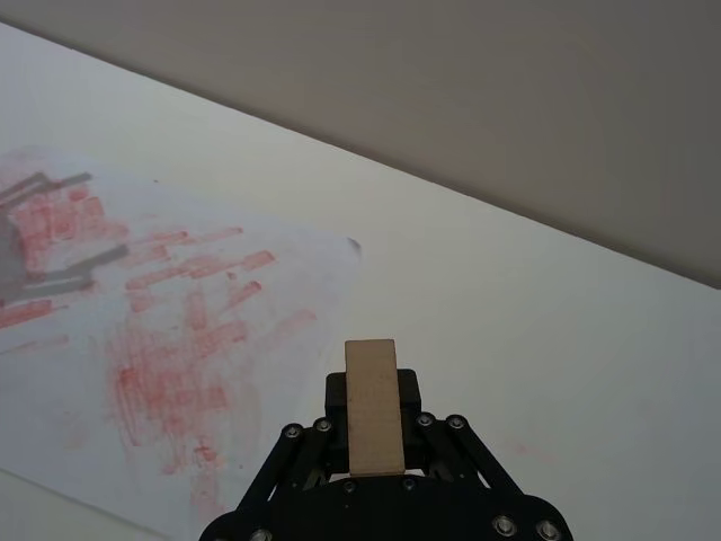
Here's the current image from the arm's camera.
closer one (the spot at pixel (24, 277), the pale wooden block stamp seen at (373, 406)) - The pale wooden block stamp seen at (373, 406).
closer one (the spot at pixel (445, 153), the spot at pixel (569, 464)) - The spot at pixel (569, 464).
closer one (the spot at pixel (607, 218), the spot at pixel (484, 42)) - The spot at pixel (484, 42).
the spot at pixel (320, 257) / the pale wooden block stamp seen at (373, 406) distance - 18.6 centimetres.
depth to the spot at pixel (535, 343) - 29.5 centimetres.
